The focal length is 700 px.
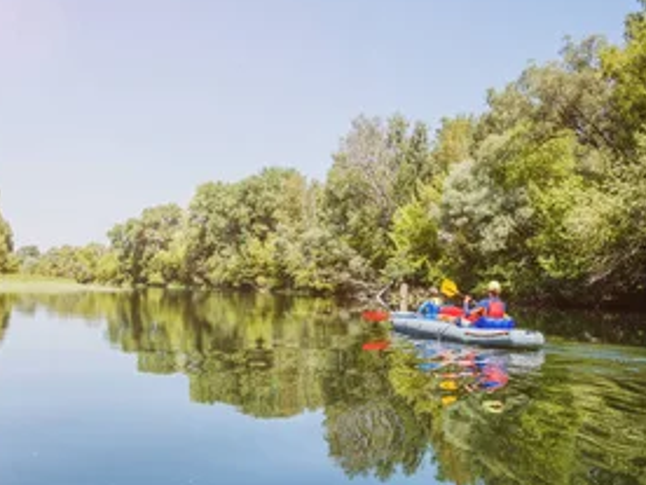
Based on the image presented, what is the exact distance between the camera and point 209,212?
68.1m

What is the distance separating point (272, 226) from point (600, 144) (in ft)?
109

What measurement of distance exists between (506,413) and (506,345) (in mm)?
7240

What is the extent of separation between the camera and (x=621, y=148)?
36.5 metres

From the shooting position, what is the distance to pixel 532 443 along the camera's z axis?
8.35 m

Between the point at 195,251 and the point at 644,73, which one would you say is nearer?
the point at 644,73

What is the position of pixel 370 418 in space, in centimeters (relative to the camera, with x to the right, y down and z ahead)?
(57, 231, 947)

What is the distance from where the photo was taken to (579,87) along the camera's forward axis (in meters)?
37.3

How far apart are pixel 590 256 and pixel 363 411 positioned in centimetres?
2173

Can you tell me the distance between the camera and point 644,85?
111ft

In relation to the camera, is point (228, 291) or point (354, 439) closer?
point (354, 439)

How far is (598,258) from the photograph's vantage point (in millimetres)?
29141

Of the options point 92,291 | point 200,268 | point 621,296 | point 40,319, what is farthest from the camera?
point 200,268

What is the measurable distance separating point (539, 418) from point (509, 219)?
25.1m

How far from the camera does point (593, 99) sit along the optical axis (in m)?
37.1

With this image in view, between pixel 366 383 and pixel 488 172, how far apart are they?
2555 cm

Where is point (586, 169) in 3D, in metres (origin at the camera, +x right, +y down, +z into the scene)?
(11.87, -3.38, 35.80)

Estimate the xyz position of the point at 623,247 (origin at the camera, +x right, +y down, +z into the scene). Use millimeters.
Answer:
(10751, 184, 28599)

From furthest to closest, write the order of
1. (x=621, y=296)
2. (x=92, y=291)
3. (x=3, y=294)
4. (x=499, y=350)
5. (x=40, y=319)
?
(x=92, y=291) → (x=3, y=294) → (x=621, y=296) → (x=40, y=319) → (x=499, y=350)

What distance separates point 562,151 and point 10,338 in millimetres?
28282

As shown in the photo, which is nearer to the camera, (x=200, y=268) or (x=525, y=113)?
(x=525, y=113)

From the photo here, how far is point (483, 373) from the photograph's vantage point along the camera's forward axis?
1398cm

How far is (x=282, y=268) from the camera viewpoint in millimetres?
56948
